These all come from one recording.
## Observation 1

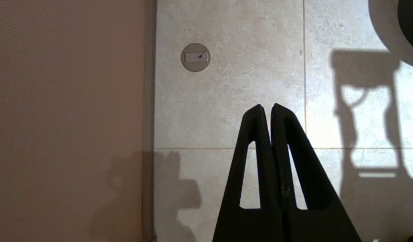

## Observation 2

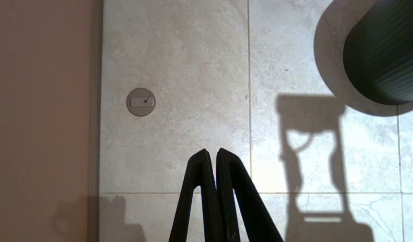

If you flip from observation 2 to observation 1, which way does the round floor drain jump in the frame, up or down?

up

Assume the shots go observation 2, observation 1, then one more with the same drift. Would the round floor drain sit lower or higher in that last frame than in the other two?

higher

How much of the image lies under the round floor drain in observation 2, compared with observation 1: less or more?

less

